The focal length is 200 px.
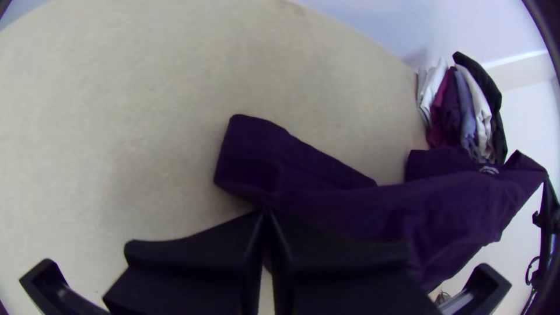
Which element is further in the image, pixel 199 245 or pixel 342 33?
pixel 342 33

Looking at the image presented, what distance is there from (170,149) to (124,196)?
1.61 inches

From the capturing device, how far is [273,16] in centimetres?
16.5

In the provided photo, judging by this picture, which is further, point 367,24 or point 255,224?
point 367,24

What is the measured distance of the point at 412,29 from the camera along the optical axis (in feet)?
0.98

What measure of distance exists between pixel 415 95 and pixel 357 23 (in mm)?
193

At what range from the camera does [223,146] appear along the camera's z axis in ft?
0.41

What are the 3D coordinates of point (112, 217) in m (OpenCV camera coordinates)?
(-0.089, 0.033, 0.089)

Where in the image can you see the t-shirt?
(361,204)

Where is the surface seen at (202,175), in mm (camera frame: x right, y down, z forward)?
(-39, 9, 119)

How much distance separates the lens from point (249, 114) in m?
0.14

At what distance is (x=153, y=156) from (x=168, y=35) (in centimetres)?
9.1

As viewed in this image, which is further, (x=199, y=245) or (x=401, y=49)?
(x=401, y=49)

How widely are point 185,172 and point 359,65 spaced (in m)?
0.24

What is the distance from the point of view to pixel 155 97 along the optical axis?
11.0 centimetres

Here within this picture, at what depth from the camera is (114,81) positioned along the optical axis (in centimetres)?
9.7

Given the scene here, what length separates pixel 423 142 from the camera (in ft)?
1.00

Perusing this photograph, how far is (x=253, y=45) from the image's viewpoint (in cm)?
14.9
